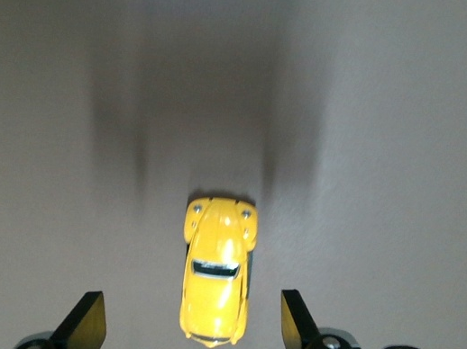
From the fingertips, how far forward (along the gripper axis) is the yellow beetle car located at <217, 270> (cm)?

3.9 cm

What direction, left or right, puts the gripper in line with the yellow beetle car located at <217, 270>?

right

